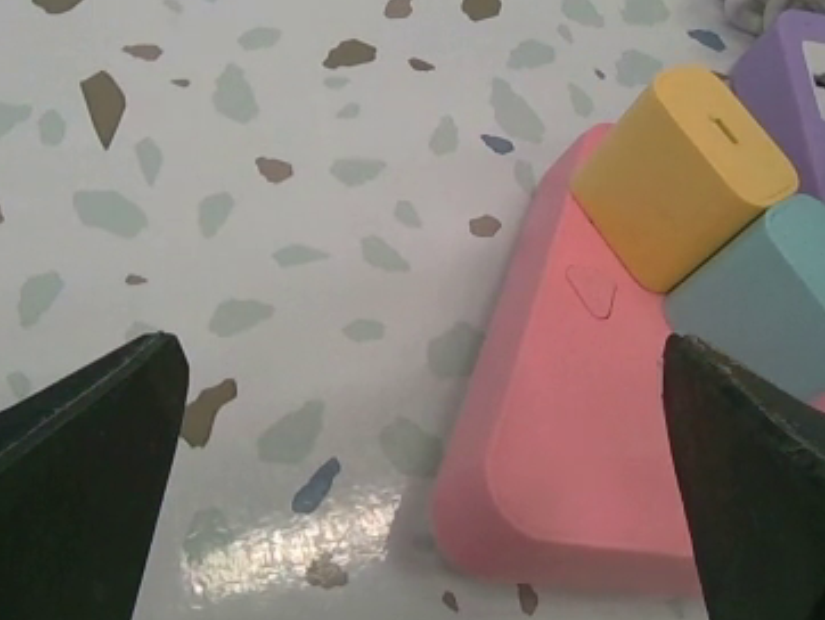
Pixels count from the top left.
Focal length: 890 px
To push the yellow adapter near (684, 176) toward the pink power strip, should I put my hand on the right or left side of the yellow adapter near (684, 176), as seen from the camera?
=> right
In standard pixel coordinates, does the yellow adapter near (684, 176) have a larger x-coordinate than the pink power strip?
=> yes
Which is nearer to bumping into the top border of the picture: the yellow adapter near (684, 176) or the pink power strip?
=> the yellow adapter
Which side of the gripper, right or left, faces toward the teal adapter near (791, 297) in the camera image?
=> right
